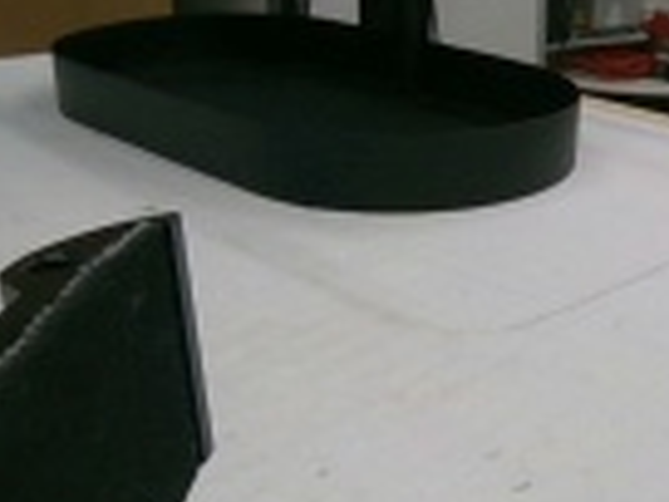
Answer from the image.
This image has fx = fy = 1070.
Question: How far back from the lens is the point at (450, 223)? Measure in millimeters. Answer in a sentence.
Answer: Measured from the camera, the point at (450, 223) is 391 millimeters away.

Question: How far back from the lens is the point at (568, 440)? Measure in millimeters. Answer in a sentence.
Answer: Measured from the camera, the point at (568, 440) is 248 millimeters away.

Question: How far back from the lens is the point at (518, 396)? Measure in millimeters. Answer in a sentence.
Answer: Measured from the camera, the point at (518, 396) is 270 millimeters away.

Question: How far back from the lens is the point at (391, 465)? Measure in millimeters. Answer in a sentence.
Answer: Measured from the camera, the point at (391, 465) is 245 millimeters away.

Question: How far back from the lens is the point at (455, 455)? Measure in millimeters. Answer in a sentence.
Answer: Measured from the camera, the point at (455, 455) is 247 millimeters away.

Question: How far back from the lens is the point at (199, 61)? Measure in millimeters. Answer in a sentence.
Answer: Measured from the camera, the point at (199, 61) is 645 millimeters away.

